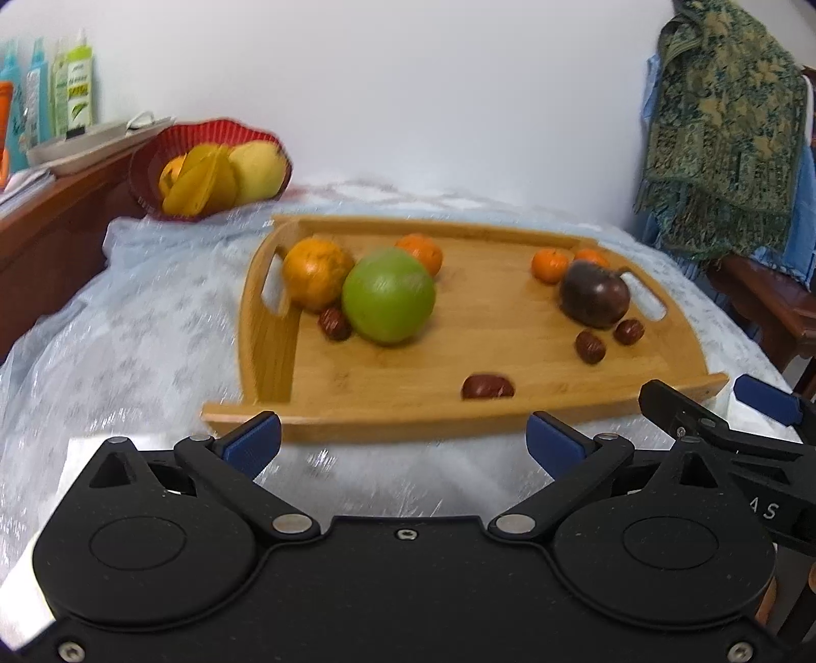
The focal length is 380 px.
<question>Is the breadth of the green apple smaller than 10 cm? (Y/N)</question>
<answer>Y</answer>
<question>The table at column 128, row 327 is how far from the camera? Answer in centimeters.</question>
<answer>25.2 cm</answer>
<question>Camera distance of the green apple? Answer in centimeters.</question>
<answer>22.1 cm</answer>
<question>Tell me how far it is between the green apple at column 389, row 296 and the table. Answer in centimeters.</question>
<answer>22.2 cm</answer>
